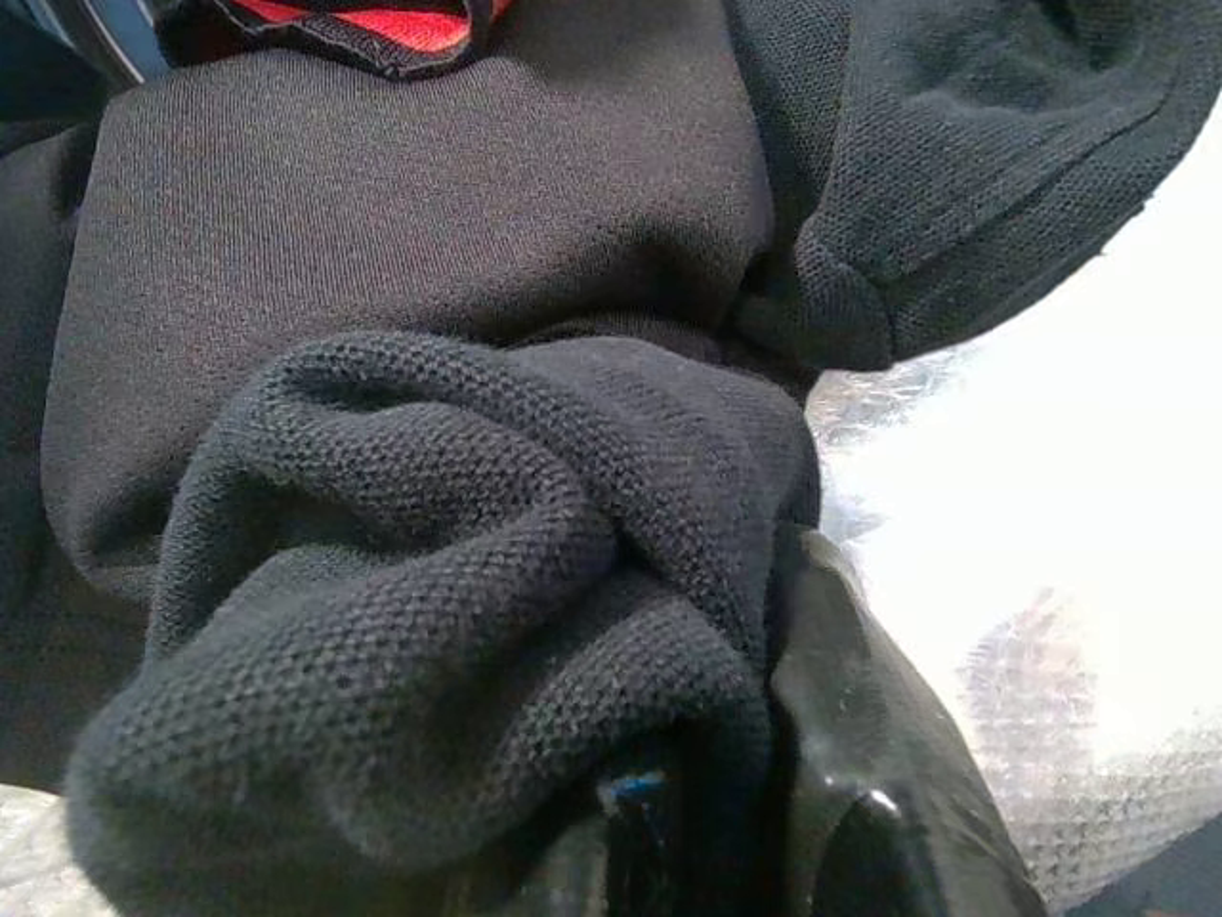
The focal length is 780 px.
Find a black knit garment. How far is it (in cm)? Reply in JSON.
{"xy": [461, 568], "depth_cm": 5.5}
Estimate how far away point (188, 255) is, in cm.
10.0
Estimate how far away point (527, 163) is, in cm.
10.8
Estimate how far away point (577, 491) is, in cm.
5.9
